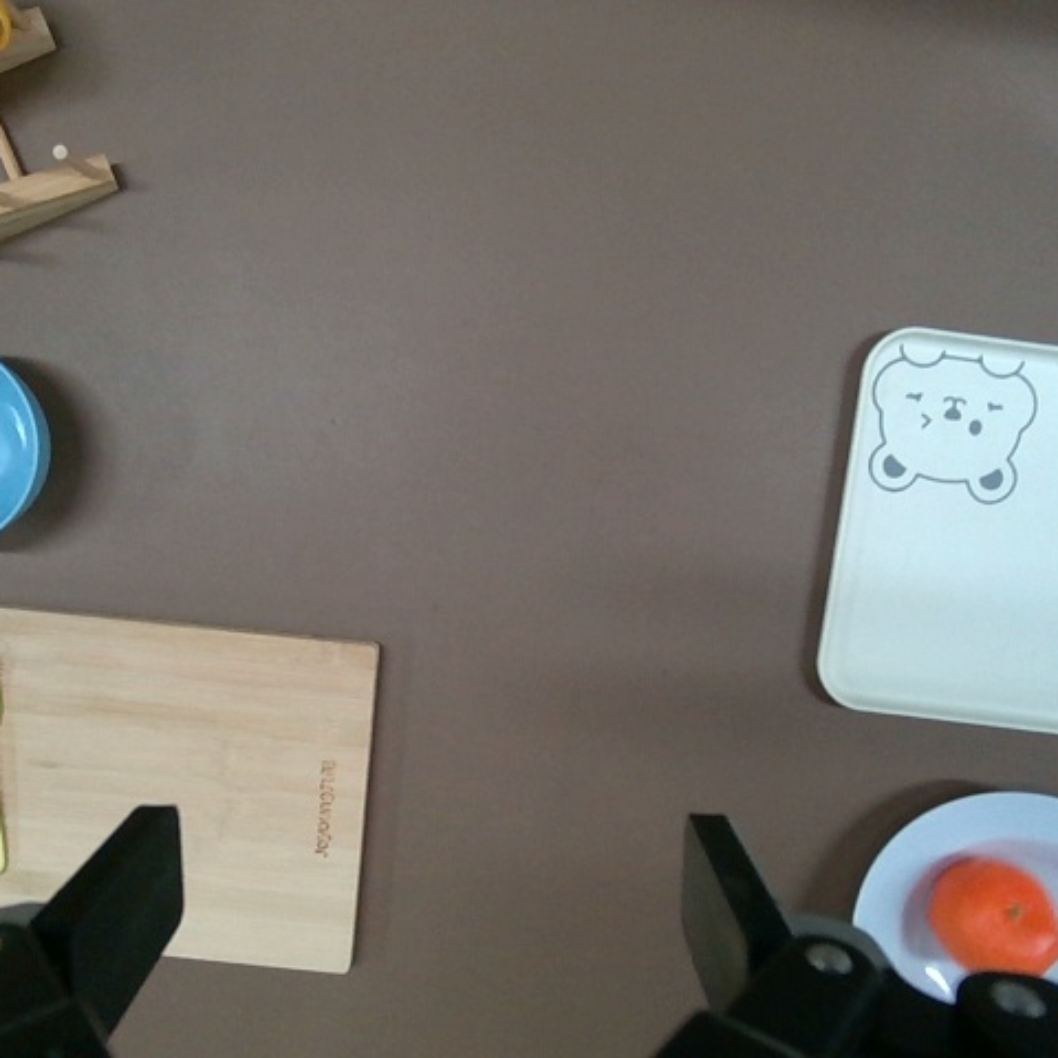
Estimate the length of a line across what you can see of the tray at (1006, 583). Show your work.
Physical size ≈ 26.9 cm
Opposite edges: (998, 726), (1045, 346)
Apparent size = sqrt((1045 - 998)^2 + (726 - 346)^2) = 383 px
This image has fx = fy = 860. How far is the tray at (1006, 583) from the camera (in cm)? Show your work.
Depth = focal length * physical size / apparent size = 860 * 26.9 / 383 = 60.4 cm
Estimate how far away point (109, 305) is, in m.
0.585
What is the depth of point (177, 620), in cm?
59.9
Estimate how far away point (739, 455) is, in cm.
59.3
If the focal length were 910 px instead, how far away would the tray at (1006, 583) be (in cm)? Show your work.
Depth = focal length * physical size / apparent size = 910 * 26.9 / 383 = 63.9 cm
